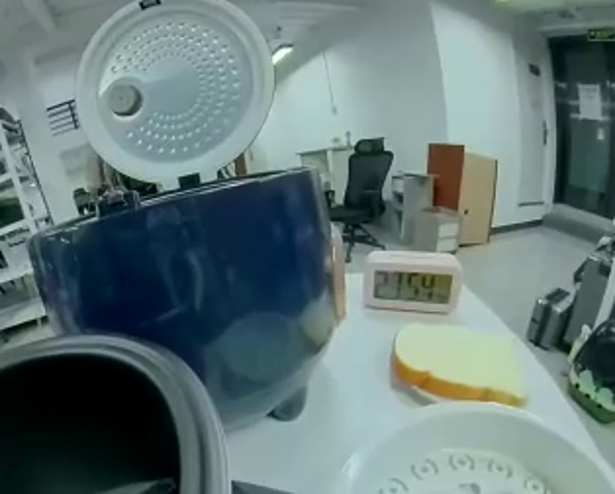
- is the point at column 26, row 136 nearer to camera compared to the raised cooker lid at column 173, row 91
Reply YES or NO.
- NO
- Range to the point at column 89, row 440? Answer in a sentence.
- The point at column 89, row 440 has a depth from the camera of 4.1 inches.
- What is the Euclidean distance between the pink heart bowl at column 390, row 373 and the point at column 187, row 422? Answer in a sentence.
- I can't see the pink heart bowl here.
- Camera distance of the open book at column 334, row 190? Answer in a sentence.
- This photo doesn't show any open book.
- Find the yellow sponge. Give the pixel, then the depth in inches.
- column 463, row 365, 11.2 inches
